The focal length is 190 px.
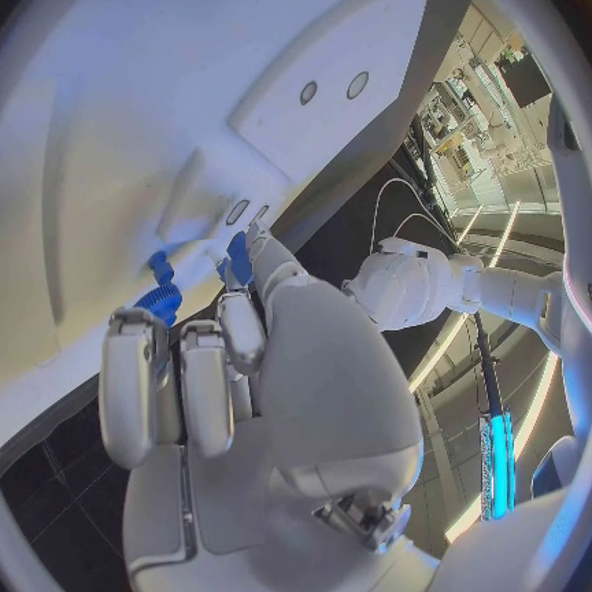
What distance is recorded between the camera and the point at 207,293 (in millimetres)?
262

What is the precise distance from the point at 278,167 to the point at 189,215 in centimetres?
7.4

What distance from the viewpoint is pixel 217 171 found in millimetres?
91

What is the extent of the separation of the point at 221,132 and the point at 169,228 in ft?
0.174

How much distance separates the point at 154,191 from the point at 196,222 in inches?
1.57

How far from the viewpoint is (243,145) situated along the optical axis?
0.093 meters

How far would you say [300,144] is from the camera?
12.4 cm

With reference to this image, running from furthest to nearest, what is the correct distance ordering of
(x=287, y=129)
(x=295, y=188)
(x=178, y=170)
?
(x=295, y=188) > (x=287, y=129) > (x=178, y=170)

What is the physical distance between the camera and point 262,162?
0.117 metres

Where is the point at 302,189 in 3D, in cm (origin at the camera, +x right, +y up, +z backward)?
(0.9, 10.9, -22.3)

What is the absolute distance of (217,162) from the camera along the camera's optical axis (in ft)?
0.283

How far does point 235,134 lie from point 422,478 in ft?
10.469

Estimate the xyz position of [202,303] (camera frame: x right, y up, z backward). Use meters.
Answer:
(-0.152, -0.009, -0.275)

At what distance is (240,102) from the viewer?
68 mm

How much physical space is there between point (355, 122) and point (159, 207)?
184 mm

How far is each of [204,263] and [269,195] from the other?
0.088 m

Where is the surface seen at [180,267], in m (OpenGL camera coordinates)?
(-0.102, 0.021, -0.143)

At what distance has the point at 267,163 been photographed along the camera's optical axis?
0.404 ft

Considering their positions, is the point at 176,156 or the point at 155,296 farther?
the point at 155,296

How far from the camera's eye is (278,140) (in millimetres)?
103

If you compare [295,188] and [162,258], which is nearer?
[162,258]

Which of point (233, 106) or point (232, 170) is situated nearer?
point (233, 106)

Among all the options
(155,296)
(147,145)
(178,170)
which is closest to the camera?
(147,145)
